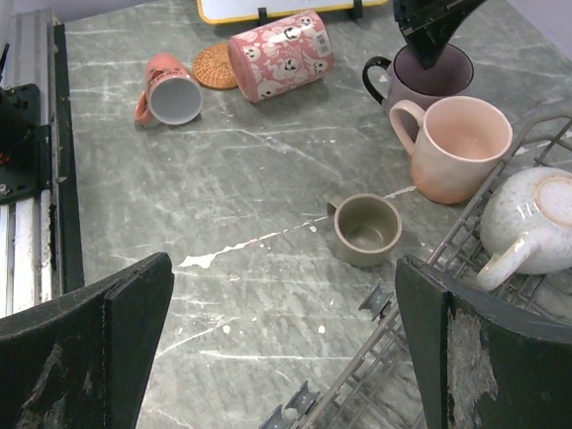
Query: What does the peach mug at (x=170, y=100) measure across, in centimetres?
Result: 6.6
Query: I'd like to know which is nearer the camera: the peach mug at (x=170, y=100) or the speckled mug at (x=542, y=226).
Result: speckled mug
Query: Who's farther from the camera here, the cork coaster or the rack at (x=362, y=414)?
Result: cork coaster
